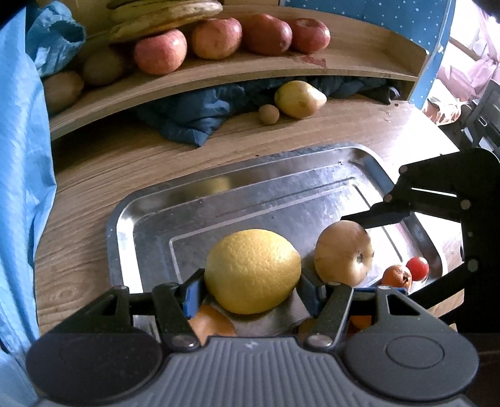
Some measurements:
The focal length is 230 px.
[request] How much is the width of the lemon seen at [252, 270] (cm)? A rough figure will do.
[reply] ~6 centimetres
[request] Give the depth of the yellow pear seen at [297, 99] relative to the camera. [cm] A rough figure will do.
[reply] ~25 centimetres
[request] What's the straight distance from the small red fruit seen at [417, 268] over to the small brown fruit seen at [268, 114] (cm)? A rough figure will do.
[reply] ~24 centimetres
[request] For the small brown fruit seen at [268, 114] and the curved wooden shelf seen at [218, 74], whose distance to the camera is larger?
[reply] the small brown fruit
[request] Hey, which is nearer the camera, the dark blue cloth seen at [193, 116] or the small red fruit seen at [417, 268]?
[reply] the small red fruit
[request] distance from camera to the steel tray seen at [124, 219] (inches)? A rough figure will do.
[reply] ~7 inches
